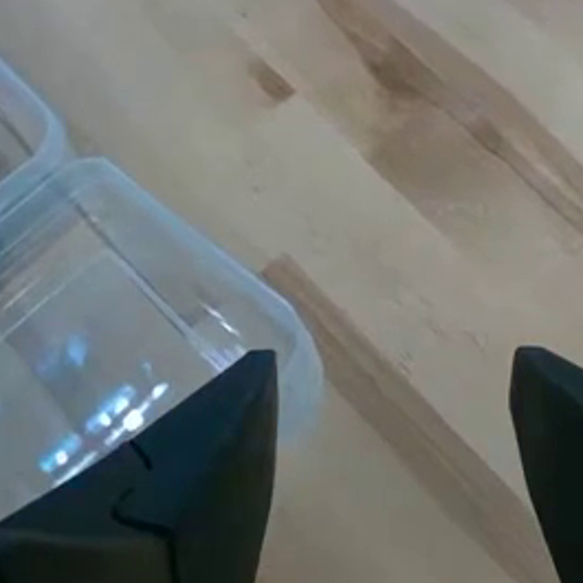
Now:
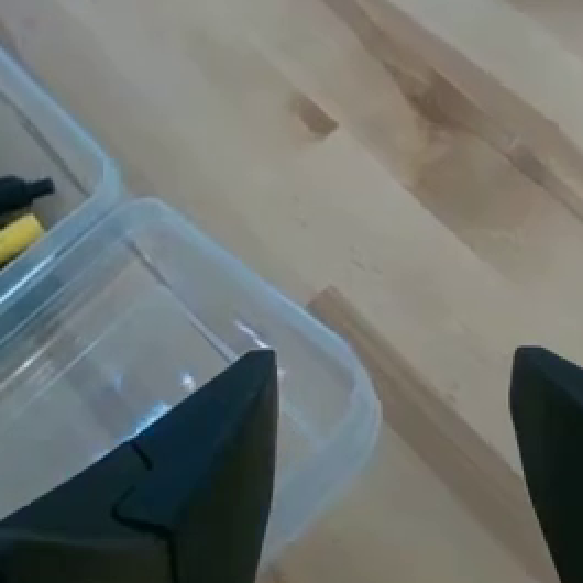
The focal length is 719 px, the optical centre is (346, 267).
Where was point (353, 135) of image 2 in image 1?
[310, 101]
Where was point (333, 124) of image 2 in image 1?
[290, 89]
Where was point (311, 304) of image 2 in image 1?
[264, 272]
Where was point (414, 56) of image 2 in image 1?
[375, 22]
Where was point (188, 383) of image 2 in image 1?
[135, 350]
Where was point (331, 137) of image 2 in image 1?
[287, 103]
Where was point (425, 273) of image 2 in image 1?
[380, 243]
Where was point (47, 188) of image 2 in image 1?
out of view
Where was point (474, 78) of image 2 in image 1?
[434, 47]
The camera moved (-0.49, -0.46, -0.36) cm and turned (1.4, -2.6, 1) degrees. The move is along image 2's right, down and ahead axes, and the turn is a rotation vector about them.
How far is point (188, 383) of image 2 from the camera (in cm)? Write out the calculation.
In image 1: (135, 350)
Lens distortion: small
With the camera's turn undone = (135, 350) rotated by (-1.4, 2.6, -1) degrees = (171, 370)
Disparity in x = 171 - 188 = -17 px
Pixels from centre = 171 - 346 = -175 px
Depth = (focal length * move right - pixels from centre * move ahead) / disparity = (719 * (-0.49) - (-175) * (-0.36)) / (-17) = (-352.31 - 63) / (-17) = -415.31 / (-17) = 24.4 cm
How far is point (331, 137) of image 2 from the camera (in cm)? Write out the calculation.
In image 1: (287, 103)
Lens distortion: small
With the camera's turn undone = (287, 103) rotated by (-1.4, 2.6, -1) degrees = (317, 123)
Disparity in x = 317 - 331 = -14 px
Pixels from centre = 317 - 346 = -29 px
Depth = (focal length * move right - pixels from centre * move ahead) / disparity = (719 * (-0.49) - (-29) * (-0.36)) / (-14) = (-352.31 - 10.44) / (-14) = -362.75 / (-14) = 25.9 cm
